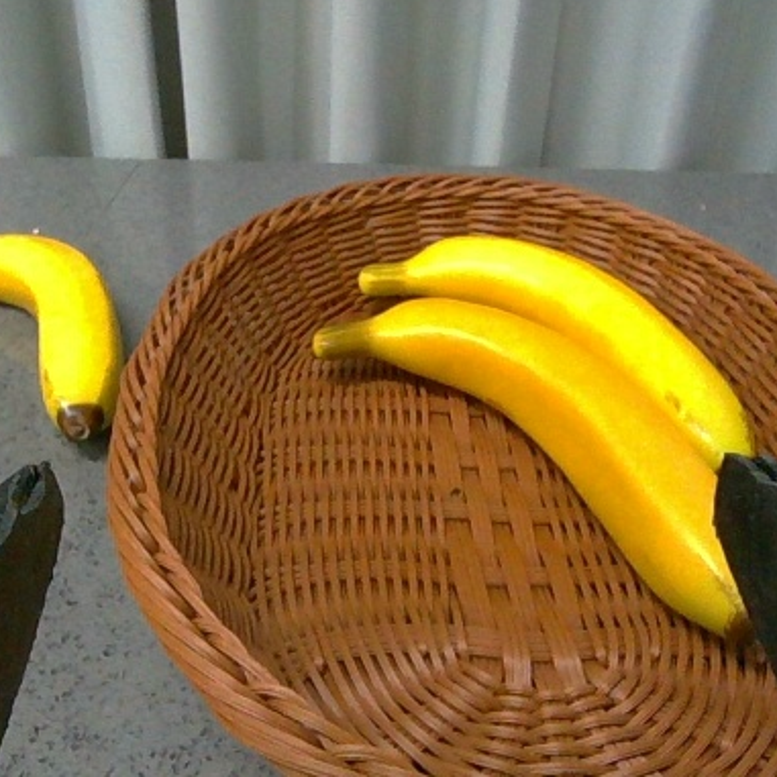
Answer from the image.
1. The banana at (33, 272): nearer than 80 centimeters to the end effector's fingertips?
Yes.
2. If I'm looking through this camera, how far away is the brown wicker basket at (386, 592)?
26.8 centimeters.
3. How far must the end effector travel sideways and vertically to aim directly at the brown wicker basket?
2.1 centimeters to the right, 14.9 centimeters down.
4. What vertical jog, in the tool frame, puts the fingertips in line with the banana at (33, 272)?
12.3 centimeters down.
